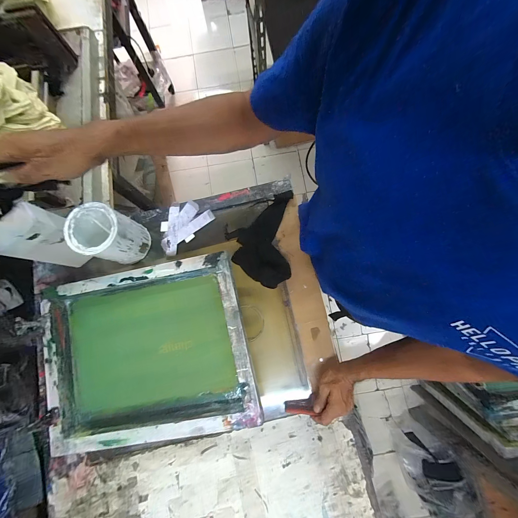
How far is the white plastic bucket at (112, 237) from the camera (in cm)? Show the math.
Opposite edges: (64, 223), (151, 244)
Physical size ≈ 21.0 cm
Size in pixels = sqrt((151 - 64)^2 + (244 - 223)^2) = 89 px
Focal length ≈ 230 px
Distance from the camera = focal length * physical size / size in pixels = 230 * 21.0 / 89 = 54.3 cm
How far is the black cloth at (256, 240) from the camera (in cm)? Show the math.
Opposite edges: (277, 195), (274, 288)
Physical size ≈ 24.1 cm
Size in pixels = sqrt((277 - 274)^2 + (288 - 195)^2) = 93 px
Distance from the camera = focal length * physical size / size in pixels = 230 * 24.1 / 93 = 59.6 cm
